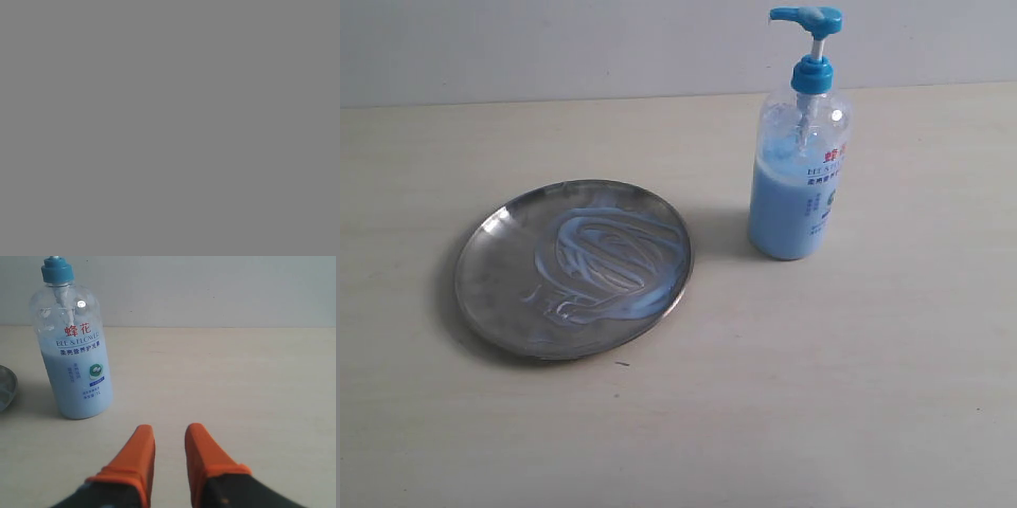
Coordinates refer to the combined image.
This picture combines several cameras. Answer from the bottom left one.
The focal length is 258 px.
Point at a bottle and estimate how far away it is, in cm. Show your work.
Pixel: (76, 356)
Edges: (39, 342), (102, 330)
Span in the image = sqrt((102 - 39)^2 + (342 - 330)^2) = 64 px
Real span ≈ 8.1 cm
Depth = focal length * real span / span in the image = 258 * 8.1 / 64 = 32.7 cm
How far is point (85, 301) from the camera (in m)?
0.327
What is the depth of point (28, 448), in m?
0.342
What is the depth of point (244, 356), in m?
0.544
